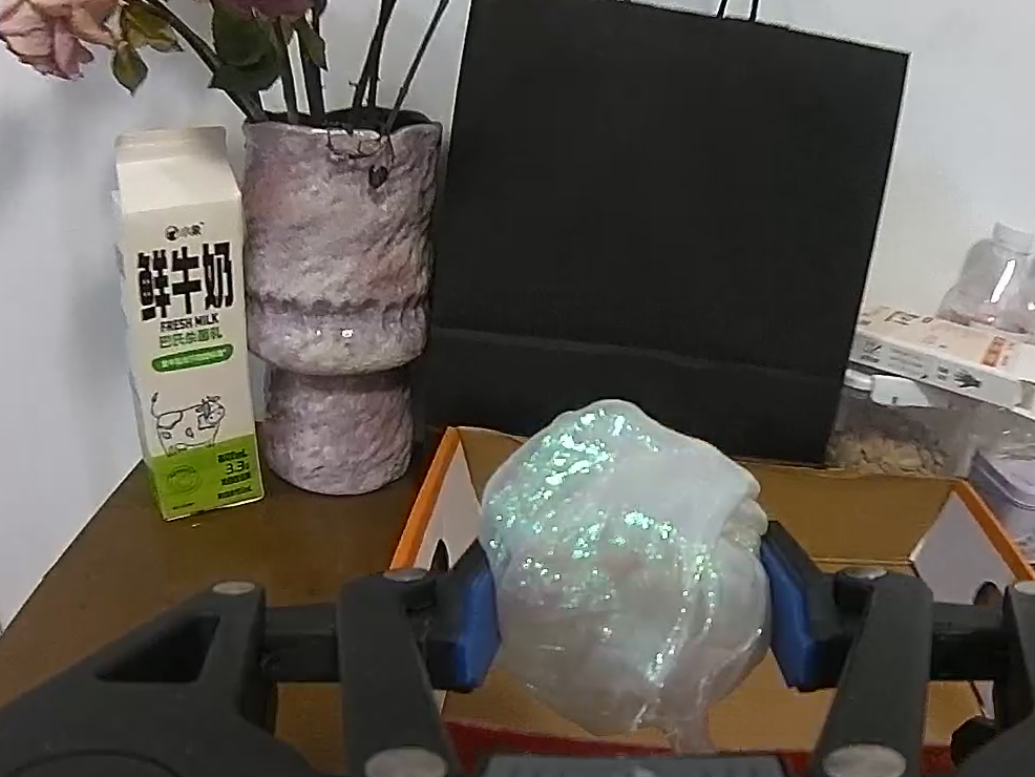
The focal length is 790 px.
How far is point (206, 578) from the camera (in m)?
0.387
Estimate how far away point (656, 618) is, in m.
0.120
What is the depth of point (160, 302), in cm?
38.2
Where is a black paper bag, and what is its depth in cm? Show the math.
Location: (661, 198)
Opposite edges: (440, 199), (866, 265)
Apparent size = √((866 - 440)² + (265 - 199)²) = 431 px
Actual size ≈ 25.2 cm
Distance = focal length × actual size / apparent size = 790 × 25.2 / 431 = 46.2 cm
